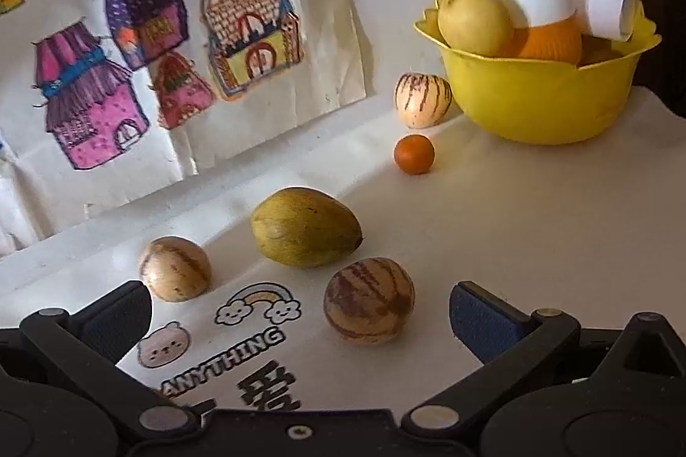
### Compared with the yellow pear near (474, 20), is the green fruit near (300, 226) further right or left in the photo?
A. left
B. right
A.

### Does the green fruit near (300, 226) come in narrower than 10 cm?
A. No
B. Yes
B.

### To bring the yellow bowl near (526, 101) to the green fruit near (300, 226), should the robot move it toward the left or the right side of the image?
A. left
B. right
A.

